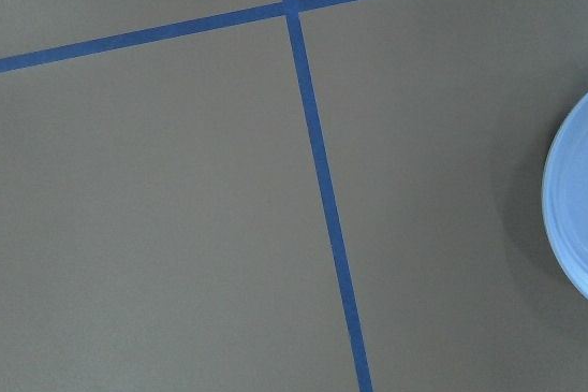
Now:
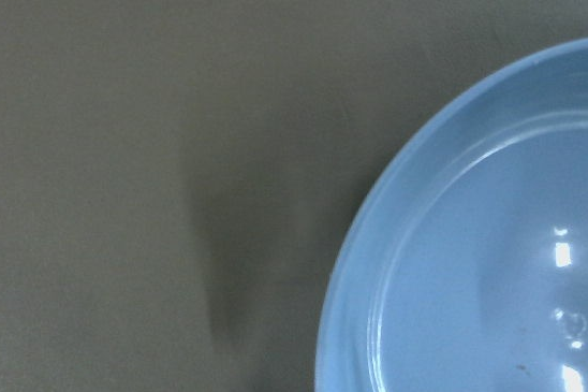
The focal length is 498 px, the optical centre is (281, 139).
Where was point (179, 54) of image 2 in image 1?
[470, 70]
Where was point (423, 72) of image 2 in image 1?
[577, 73]
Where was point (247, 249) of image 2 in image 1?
[499, 155]
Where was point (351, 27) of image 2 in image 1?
[544, 55]
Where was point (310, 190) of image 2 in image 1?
[527, 128]
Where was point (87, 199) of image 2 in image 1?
[431, 132]
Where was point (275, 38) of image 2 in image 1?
[510, 61]
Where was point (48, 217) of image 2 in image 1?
[416, 140]
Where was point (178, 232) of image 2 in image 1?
[469, 147]
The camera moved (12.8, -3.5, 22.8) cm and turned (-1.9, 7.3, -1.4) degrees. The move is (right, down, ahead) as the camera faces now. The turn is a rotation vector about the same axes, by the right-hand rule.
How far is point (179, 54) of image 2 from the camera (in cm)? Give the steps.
In image 1: (470, 70)
Lens distortion: small
With the camera's turn undone = (470, 70) rotated by (1.9, -7.3, 1.4) degrees = (403, 60)
Parallax in x = 403 - 179 = 224 px
Pixels from centre = 403 - 281 = 122 px
Depth = (focal length * move right - pixels from centre * move ahead) / parallax = (498 * 12.8 - 122 * 22.8) / 224 = (6374.4 - 2781.6) / 224 = 3592.8 / 224 = 16.0 cm
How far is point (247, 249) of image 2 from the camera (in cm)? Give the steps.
In image 1: (499, 155)
Lens distortion: small
With the camera's turn undone = (499, 155) rotated by (1.9, -7.3, 1.4) degrees = (427, 142)
Parallax in x = 427 - 247 = 180 px
Pixels from centre = 427 - 281 = 146 px
Depth = (focal length * move right - pixels from centre * move ahead) / parallax = (498 * 12.8 - 146 * 22.8) / 180 = (6374.4 - 3328.8) / 180 = 3045.6 / 180 = 16.9 cm
